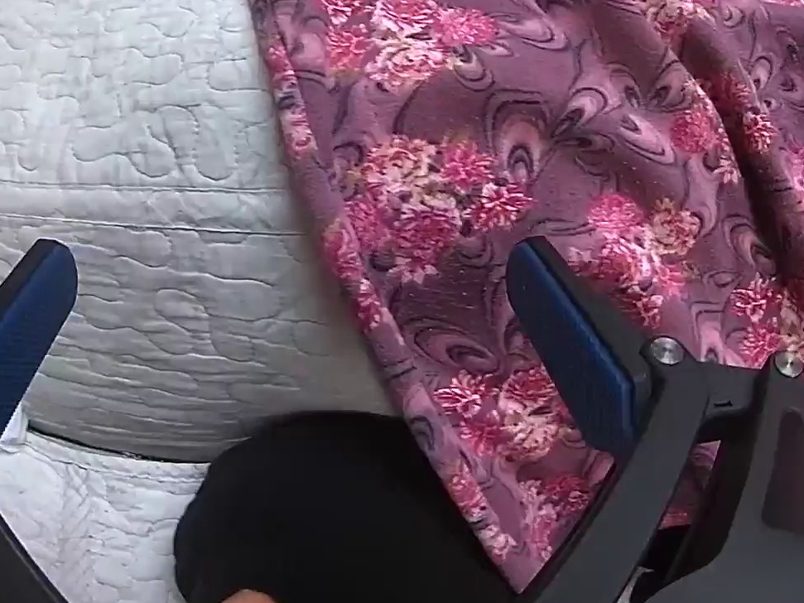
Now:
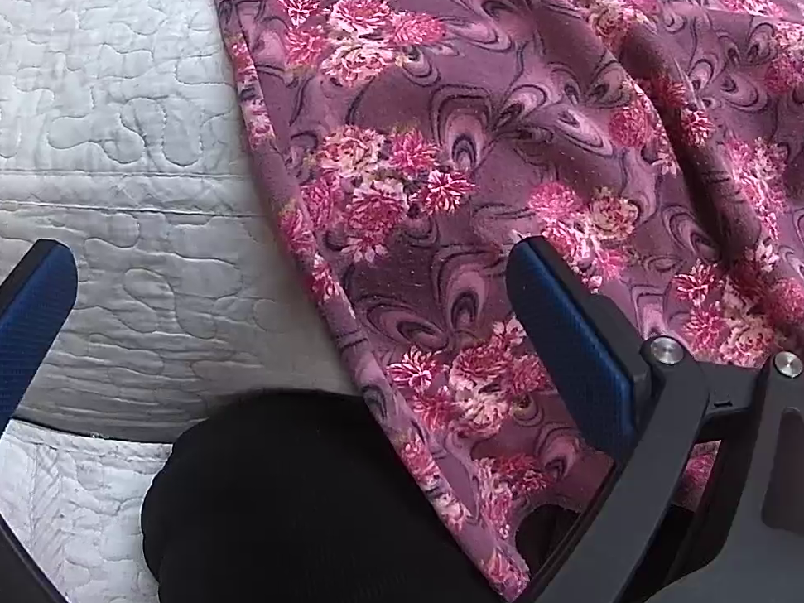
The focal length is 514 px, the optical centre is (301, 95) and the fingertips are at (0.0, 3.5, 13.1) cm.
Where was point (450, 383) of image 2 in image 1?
[500, 406]
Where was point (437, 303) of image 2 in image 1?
[490, 326]
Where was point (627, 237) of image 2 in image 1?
[687, 251]
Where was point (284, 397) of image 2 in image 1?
[322, 417]
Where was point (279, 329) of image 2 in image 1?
[321, 352]
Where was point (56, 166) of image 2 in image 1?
[82, 179]
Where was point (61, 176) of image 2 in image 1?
[87, 190]
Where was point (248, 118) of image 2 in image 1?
[287, 129]
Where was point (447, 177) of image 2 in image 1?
[502, 191]
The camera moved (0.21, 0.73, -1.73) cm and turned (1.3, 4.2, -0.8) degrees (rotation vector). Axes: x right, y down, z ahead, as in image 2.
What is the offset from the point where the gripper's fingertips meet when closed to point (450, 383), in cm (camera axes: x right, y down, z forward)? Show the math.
In image 1: (500, 406)
Lens distortion: too large to triangulate
Depth by eye ≈ 17.6 cm
Right of the camera ≈ 6.0 cm
Down from the camera ≈ 11.5 cm
Offset = (right, down, depth) - fingertips = (6.0, 11.5, 17.6) - (0.0, 3.5, 13.1) = (6.0, 8.0, 4.5) cm
Between the fingers? no
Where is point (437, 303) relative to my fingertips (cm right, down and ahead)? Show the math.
In image 1: (490, 326)
Lens distortion: too large to triangulate
Depth by eye ≈ 18.3 cm
Right of the camera ≈ 5.3 cm
Down from the camera ≈ 8.1 cm
Offset = (right, down, depth) - fingertips = (5.3, 8.1, 18.3) - (0.0, 3.5, 13.1) = (5.3, 4.6, 5.2) cm
Between the fingers? no
